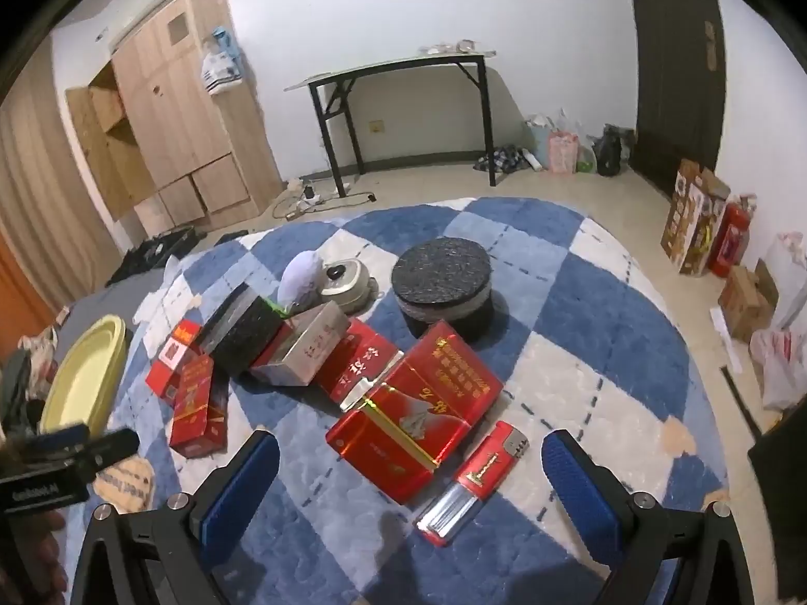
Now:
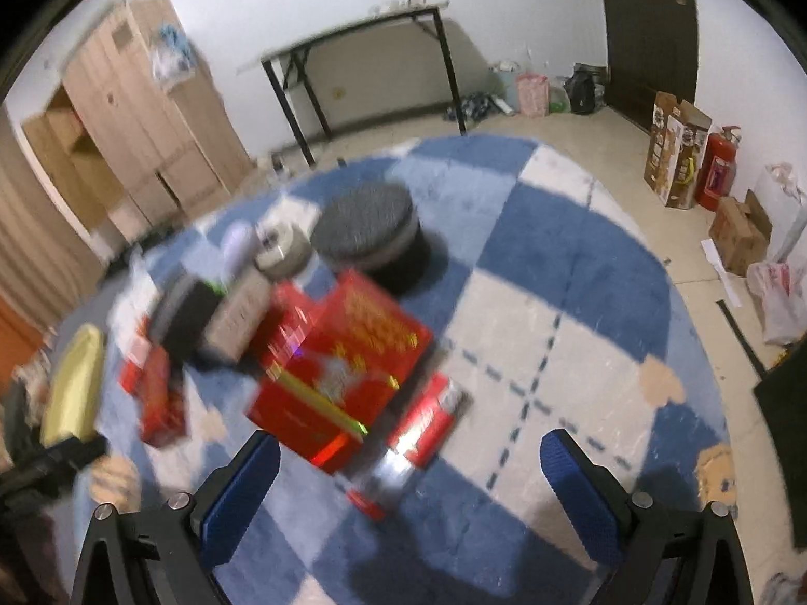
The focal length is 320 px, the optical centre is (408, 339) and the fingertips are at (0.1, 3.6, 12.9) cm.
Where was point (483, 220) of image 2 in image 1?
[539, 287]
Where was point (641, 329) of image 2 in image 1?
[664, 394]
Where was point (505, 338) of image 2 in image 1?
[557, 394]
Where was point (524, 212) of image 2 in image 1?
[575, 283]
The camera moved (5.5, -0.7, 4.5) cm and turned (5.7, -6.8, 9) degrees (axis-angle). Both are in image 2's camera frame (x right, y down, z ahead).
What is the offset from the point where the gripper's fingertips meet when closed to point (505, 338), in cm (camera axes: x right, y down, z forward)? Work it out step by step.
Same point in image 1: (557, 394)
Lens distortion: too large to triangulate
Depth by eye ~ 19.4 cm
Right of the camera ~ 6.1 cm
Down from the camera ~ 0.0 cm
Offset = (right, down, depth) - fingertips = (6.1, 0.0, 19.4) - (0.1, 3.6, 12.9) = (6.0, -3.6, 6.5) cm
Between the fingers? no
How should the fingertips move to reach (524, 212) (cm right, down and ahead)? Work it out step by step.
Same point in image 1: (575, 283)
Lens distortion: too large to triangulate
Depth by eye ~ 26.4 cm
Right of the camera ~ 10.7 cm
Down from the camera ~ -11.7 cm
Offset = (right, down, depth) - fingertips = (10.7, -11.7, 26.4) - (0.1, 3.6, 12.9) = (10.6, -15.3, 13.5) cm
Between the fingers? no
